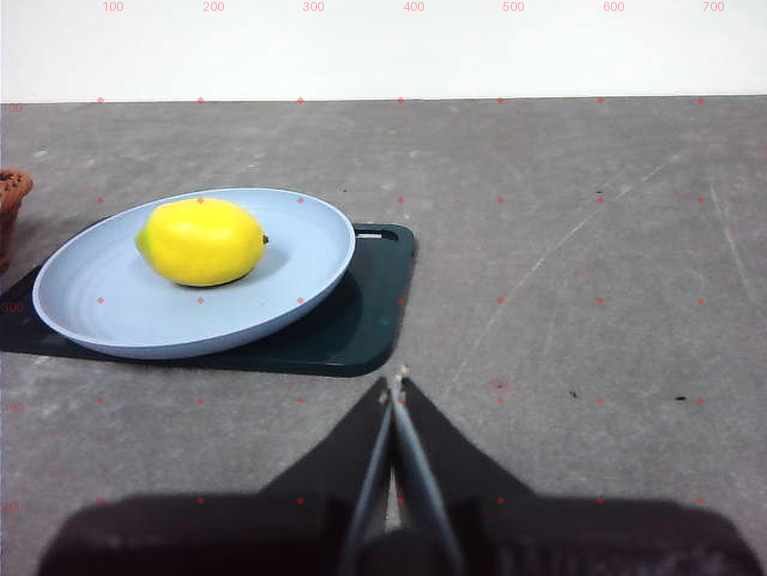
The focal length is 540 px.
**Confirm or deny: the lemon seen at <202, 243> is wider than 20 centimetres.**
nope

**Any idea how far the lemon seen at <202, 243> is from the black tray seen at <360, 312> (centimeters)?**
10.5 centimetres

